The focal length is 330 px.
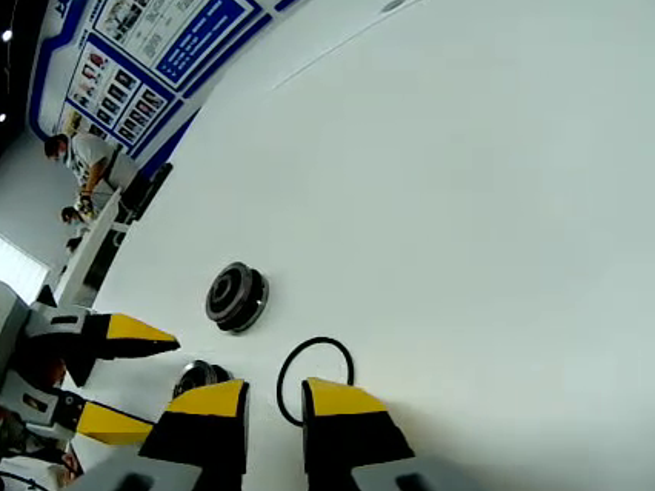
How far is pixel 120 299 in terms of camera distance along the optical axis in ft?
1.37

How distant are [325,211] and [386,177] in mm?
46

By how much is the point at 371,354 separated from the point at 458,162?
102 millimetres

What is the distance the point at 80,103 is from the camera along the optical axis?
2582 millimetres

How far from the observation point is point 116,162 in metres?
1.95

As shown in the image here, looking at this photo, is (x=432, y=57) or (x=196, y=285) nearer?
(x=432, y=57)

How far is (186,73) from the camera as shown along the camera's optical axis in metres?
2.29

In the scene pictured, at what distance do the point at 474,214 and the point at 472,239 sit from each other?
12mm

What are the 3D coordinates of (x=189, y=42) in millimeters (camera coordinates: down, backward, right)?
(-1599, -2017, -1025)

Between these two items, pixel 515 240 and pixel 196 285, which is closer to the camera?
pixel 515 240

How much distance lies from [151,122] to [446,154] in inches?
135.97

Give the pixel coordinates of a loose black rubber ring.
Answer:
(315, 364)

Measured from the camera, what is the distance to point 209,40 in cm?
201.2

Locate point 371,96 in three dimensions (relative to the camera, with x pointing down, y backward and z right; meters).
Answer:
(-0.121, -0.247, 0.039)

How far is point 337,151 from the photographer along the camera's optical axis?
234 mm

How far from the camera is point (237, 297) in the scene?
0.604 feet

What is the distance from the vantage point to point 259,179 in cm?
30.1

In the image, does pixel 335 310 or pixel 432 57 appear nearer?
pixel 335 310
